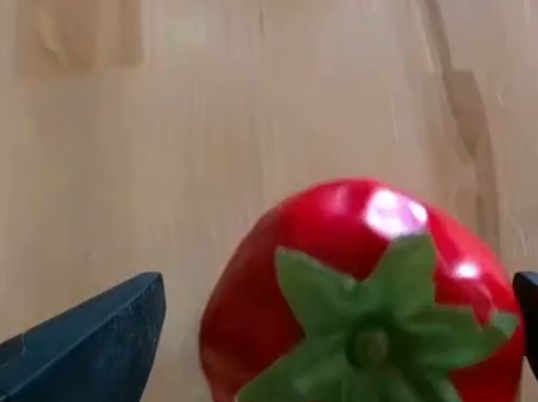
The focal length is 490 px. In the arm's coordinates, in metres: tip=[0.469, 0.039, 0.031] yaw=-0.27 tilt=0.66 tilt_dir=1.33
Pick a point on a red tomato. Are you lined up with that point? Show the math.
Red tomato: at (360, 330)
Spot straight below the gripper: (350, 303)
Gap right in the picture ≈ -0.001 m
Gap up in the picture ≈ -0.008 m
Picture right, in the arm's axes = (cos(yaw), sin(yaw)) = (cos(-0.27), sin(-0.27)) = (0.964, -0.267)
Picture up, in the arm's axes = (-sin(yaw), cos(yaw)) = (0.267, 0.964)
Move = gap right × picture right + gap up × picture up = -0.001 × (0.964, -0.267) + (-0.008) × (0.267, 0.964) = (-0.003, -0.007) m
New position = tip + move = (0.469, 0.039) + (-0.003, -0.007) = (0.466, 0.032) m
Distance to move = √((-0.003)² + (-0.007)²) = 0.008 m
Lined up (within 0.02 m)? 0.008 < 0.02, so yes
